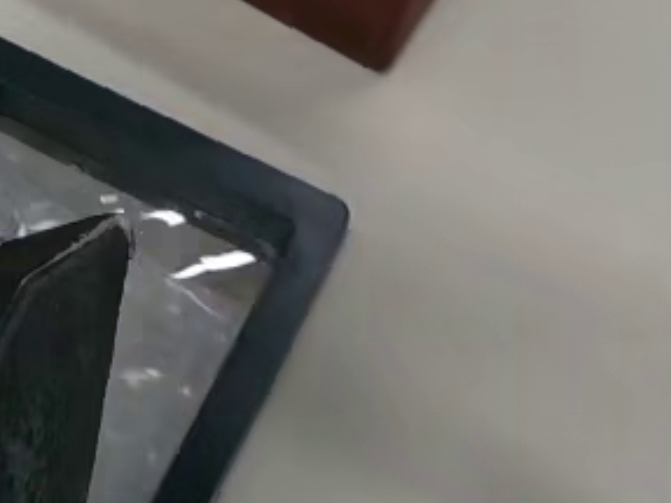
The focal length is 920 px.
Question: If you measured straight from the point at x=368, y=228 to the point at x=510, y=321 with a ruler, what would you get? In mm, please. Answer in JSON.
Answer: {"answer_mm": 27}

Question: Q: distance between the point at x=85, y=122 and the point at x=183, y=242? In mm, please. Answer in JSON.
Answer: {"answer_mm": 23}

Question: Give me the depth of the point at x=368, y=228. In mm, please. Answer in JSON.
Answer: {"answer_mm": 153}

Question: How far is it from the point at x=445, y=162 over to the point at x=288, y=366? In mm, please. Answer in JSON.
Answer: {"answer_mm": 44}

